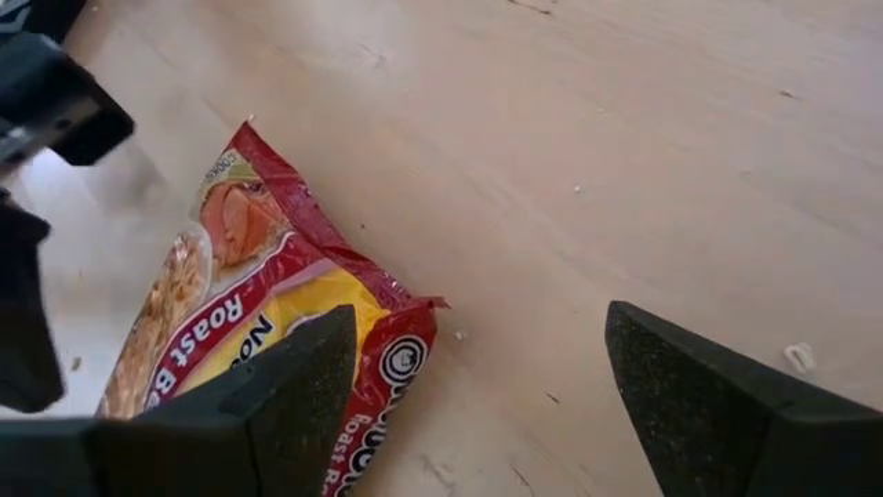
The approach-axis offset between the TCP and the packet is 45 mm.
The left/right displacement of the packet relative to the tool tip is 72 mm to the left.
